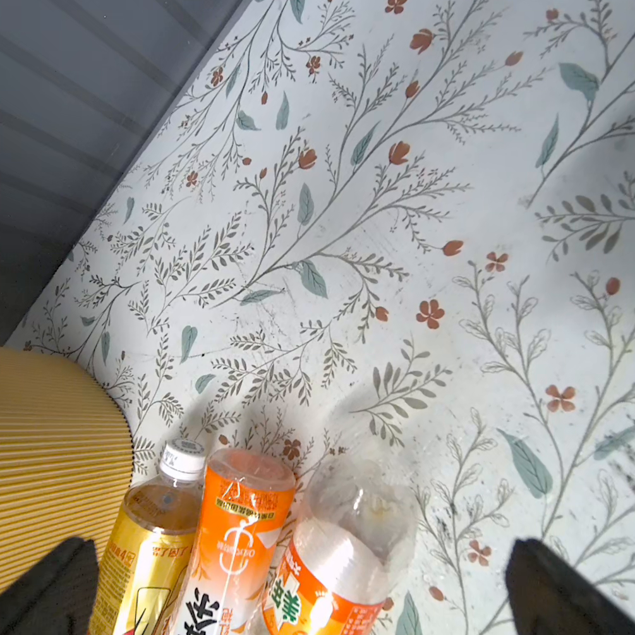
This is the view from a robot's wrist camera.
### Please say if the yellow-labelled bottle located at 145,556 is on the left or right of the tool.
left

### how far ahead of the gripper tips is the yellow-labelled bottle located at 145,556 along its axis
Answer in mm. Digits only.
121

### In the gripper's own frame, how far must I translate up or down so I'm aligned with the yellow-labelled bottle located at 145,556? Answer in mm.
165 down

